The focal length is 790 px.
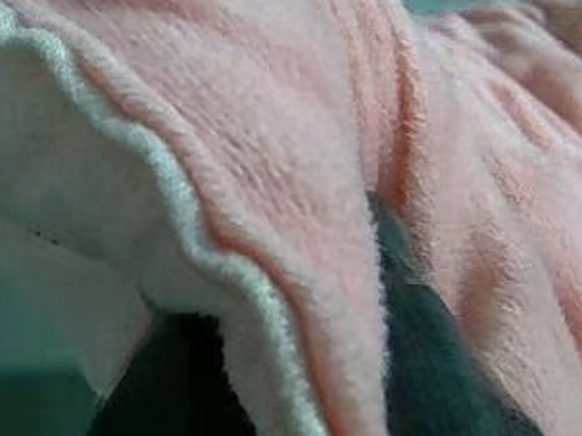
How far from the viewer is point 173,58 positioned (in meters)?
0.074

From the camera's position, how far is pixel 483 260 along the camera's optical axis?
11.0cm

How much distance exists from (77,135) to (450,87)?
0.070 metres

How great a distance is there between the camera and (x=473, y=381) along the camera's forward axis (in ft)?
0.212

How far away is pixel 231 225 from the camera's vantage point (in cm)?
6.1

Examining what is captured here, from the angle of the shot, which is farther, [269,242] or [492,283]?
[492,283]

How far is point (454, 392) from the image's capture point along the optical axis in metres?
0.063

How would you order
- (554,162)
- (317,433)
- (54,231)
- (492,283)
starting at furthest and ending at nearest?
(554,162)
(492,283)
(54,231)
(317,433)

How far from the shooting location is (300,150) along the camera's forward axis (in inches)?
2.78

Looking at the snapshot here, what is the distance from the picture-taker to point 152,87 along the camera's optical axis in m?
0.071

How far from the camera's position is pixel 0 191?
0.082 meters

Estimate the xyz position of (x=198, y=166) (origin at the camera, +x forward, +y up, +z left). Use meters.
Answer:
(0.064, 0.004, 0.007)

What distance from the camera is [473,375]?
65mm

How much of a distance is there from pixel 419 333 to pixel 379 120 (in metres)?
0.050

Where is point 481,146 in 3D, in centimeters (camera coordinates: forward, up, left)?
(12.8, 1.1, -3.0)

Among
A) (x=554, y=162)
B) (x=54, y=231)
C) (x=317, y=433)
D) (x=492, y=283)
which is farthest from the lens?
(x=554, y=162)

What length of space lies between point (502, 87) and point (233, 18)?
0.323 ft

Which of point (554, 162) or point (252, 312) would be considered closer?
point (252, 312)

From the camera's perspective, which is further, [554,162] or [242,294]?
[554,162]

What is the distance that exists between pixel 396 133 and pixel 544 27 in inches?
4.63

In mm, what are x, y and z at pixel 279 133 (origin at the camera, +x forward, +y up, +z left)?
(71, 8, 1)

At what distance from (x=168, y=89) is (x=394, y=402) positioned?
0.033m

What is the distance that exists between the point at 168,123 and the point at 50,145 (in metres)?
0.015
